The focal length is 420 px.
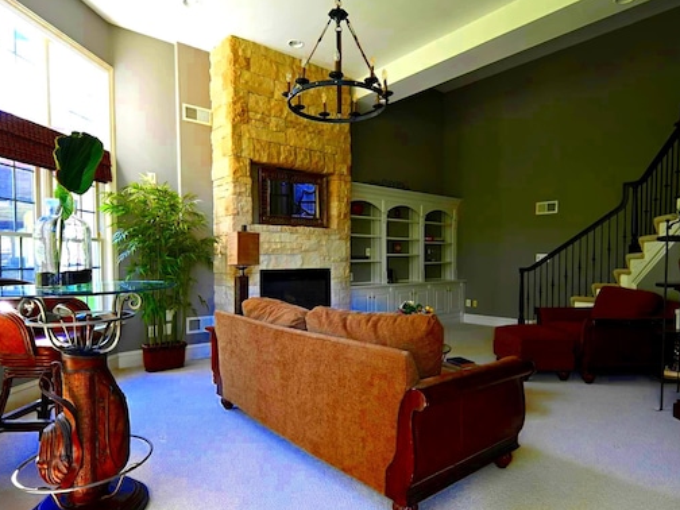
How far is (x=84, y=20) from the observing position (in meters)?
4.15

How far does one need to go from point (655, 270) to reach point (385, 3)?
13.9ft

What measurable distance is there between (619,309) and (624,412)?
4.38 feet

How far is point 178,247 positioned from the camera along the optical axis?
14.6 ft

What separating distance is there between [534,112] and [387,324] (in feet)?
20.6

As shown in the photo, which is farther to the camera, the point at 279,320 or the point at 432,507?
the point at 279,320

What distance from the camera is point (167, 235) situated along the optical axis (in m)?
4.32

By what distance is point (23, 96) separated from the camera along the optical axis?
3.66 meters

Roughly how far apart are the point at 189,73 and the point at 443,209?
472 cm

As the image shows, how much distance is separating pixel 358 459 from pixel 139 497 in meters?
1.06

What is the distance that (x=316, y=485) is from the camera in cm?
216

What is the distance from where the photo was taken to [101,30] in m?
4.35

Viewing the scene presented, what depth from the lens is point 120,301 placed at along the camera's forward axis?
210cm

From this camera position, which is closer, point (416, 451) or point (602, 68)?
point (416, 451)

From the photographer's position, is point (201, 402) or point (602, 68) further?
point (602, 68)

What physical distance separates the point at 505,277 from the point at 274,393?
18.6 ft

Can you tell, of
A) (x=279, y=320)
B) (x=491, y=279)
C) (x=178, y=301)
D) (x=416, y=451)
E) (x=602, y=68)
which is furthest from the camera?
(x=491, y=279)

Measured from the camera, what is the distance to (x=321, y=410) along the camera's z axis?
218 cm

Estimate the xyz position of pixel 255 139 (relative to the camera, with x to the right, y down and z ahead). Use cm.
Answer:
(-99, -136, 496)

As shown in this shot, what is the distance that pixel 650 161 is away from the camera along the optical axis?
18.7ft

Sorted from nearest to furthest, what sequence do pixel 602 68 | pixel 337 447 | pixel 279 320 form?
pixel 337 447, pixel 279 320, pixel 602 68

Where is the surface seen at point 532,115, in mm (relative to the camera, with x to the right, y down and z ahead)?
(3183, -2304, 6855)

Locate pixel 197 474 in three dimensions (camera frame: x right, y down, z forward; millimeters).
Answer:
(-778, 1201, 2280)
